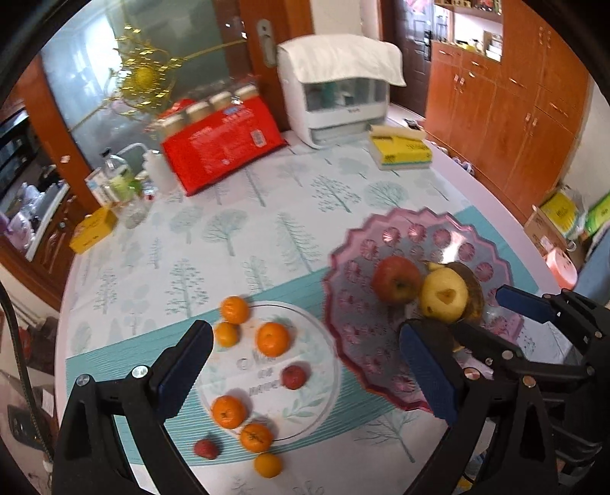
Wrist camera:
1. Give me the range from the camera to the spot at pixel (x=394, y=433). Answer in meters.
Its depth is about 0.211 m.
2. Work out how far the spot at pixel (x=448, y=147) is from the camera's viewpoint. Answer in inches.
I'd say 65.6 in.
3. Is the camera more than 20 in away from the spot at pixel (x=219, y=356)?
Nope
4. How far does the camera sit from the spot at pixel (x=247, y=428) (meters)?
0.213 m.
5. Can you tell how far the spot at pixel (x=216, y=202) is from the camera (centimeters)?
That's 48.9 cm.
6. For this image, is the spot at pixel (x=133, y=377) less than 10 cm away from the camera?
Yep
